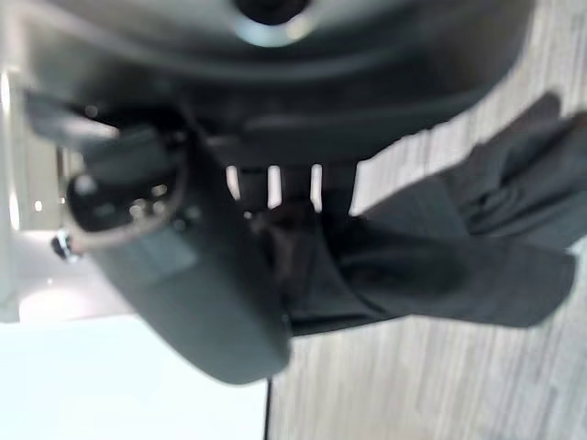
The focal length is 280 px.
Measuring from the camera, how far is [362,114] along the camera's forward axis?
0.07m

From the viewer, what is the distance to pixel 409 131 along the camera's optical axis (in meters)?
0.08

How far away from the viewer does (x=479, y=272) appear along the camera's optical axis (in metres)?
0.09

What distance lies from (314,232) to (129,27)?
0.08 metres

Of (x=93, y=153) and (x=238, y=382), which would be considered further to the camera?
(x=238, y=382)

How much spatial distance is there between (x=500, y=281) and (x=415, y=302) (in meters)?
0.03

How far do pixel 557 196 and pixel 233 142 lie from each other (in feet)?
0.66

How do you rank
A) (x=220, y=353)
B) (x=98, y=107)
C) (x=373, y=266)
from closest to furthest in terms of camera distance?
(x=98, y=107), (x=220, y=353), (x=373, y=266)

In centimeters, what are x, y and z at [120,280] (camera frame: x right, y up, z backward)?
(-3.9, -1.2, -6.2)

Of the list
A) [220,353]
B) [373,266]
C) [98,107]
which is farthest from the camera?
[373,266]

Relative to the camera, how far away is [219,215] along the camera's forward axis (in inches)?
2.48

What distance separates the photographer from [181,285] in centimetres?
6.3

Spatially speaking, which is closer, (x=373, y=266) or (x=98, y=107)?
(x=98, y=107)

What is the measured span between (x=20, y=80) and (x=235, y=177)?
0.204 ft

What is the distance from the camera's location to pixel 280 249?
0.10 m

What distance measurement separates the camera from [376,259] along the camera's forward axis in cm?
10.6

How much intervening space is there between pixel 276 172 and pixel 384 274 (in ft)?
0.19

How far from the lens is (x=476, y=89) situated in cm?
6.7

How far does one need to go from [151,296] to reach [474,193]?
14.6 centimetres

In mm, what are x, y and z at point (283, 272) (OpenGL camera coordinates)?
(-3, -15, -92)

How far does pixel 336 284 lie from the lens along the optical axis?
0.09 metres

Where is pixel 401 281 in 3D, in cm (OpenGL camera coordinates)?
(3.8, -1.8, -9.7)

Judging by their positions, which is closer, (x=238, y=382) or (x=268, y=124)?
(x=268, y=124)
